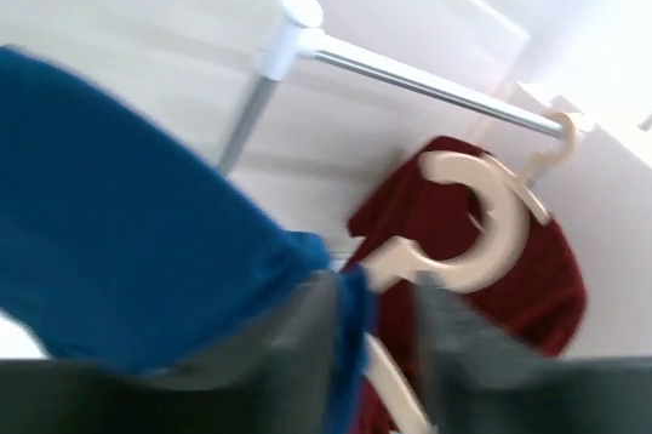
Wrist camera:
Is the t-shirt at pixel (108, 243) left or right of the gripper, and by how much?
left by 5.5 in
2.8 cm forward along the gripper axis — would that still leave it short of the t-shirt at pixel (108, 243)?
yes
